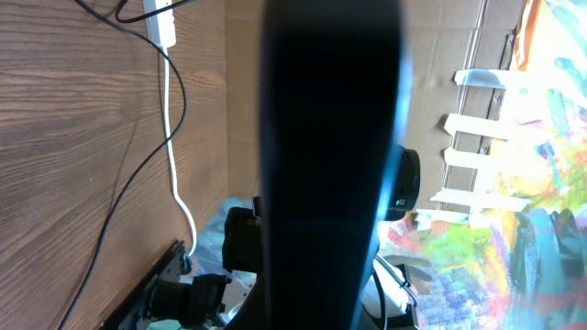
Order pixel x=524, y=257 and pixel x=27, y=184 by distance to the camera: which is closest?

pixel x=27, y=184

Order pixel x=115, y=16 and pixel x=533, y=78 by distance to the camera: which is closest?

pixel x=115, y=16

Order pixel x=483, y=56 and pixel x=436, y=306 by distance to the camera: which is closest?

pixel x=483, y=56

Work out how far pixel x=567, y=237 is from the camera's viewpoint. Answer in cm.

106.9 centimetres

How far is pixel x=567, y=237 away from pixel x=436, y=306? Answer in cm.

53.1 centimetres

